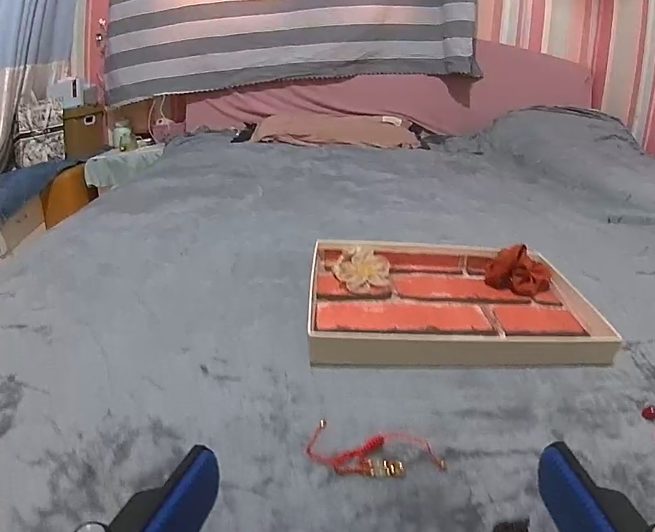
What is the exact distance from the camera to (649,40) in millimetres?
1324

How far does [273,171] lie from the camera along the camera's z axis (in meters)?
1.155

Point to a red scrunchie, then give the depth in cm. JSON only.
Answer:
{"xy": [516, 273], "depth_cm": 52.8}

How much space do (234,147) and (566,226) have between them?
1.063 metres

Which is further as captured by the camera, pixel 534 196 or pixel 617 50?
pixel 617 50

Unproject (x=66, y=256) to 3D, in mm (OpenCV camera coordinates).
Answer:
(-439, -30, 621)

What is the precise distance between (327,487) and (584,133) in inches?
70.10

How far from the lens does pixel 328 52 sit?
1.771 metres

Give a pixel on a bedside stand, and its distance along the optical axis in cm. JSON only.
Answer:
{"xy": [50, 176], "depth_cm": 161.4}

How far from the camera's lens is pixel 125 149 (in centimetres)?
188.6

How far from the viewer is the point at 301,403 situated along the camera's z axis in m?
0.338

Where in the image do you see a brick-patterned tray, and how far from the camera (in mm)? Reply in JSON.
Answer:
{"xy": [462, 350], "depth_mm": 376}

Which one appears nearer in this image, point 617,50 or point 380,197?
point 380,197

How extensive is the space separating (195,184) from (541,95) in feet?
5.624

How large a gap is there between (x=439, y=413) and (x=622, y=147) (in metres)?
1.654

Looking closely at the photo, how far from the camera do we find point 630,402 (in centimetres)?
32.9

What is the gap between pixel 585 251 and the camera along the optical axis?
28.05 inches

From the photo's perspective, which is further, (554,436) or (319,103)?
(319,103)

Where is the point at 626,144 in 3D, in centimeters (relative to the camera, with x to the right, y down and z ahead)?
(121.9, -56.1, 141.8)

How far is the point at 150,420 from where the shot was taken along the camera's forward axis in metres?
0.312

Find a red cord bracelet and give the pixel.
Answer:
(369,460)
